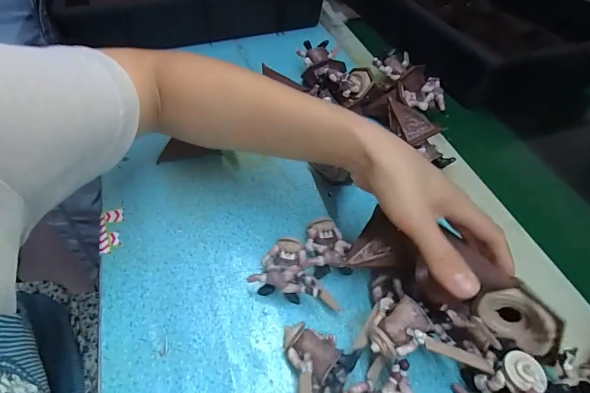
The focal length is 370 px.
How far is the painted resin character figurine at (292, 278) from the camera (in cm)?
34.7
